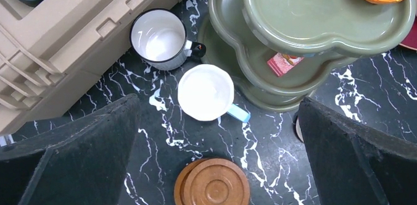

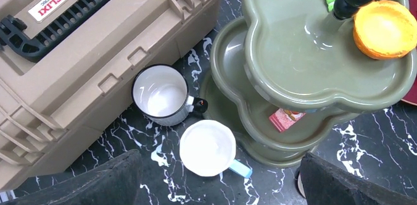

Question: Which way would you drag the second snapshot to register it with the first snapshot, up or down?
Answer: up

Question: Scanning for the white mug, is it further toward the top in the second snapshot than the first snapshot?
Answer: no

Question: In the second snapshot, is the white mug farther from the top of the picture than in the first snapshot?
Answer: yes

